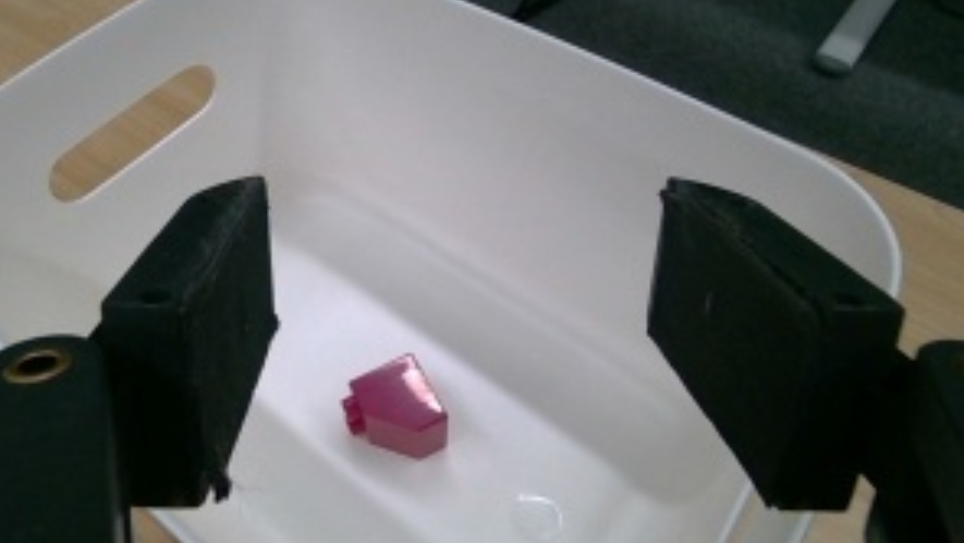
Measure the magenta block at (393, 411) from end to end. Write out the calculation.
Actual span ≈ 4.0 cm
Edges: (372, 370), (415, 455)
Span in the image = √((415 − 372)² + (455 − 370)²) = 95 px
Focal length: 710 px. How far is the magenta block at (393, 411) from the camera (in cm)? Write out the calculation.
Depth = focal length × actual span ÷ span in the image = 710 × 4.0 ÷ 95 = 29.9 cm
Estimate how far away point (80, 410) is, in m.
0.060
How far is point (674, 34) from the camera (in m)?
1.517
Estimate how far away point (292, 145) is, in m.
0.360
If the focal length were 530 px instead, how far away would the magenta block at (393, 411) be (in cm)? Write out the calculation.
Depth = focal length × actual span ÷ span in the image = 530 × 4.0 ÷ 95 = 22.3 cm
